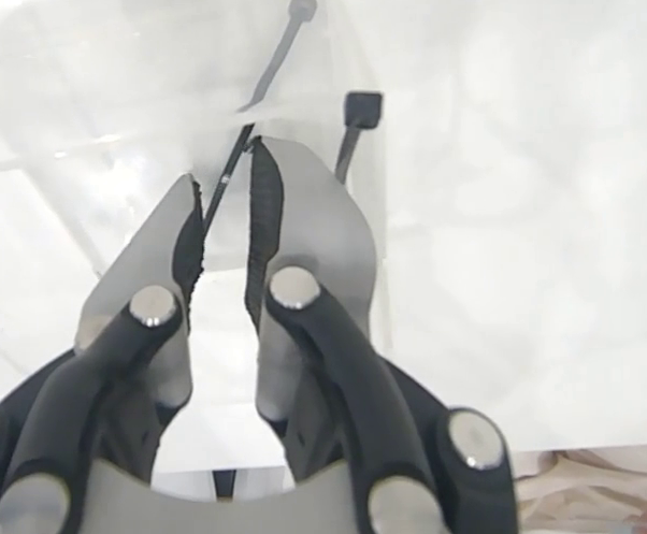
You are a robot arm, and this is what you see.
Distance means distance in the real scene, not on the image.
direct distance point (520, 279)–point (213, 142):
117 mm
direct distance point (601, 294)–point (407, 70):
124 mm
direct distance point (551, 98)–point (328, 139):
53 mm
further back: point (601, 294) or point (213, 142):
point (601, 294)
depth reading for point (328, 139):
122 mm
point (520, 279) z-depth:
181 mm
